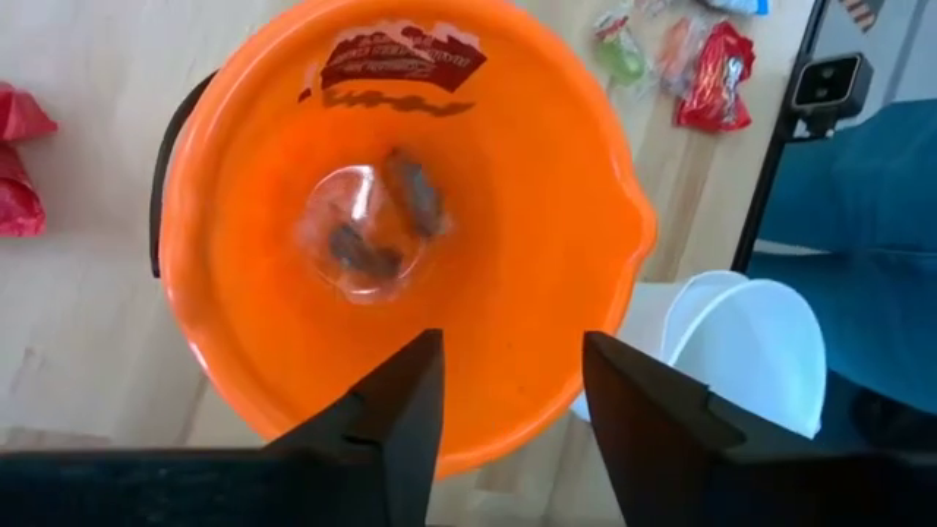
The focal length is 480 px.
If we cropped this photo down to only its right half, would the red packet at column 21, row 207 still be in it? No
If a vertical line through the gripper splits the frame and I delete the piece lacking the red packet at column 21, row 207, is it the right or left piece that gets deleted? Right
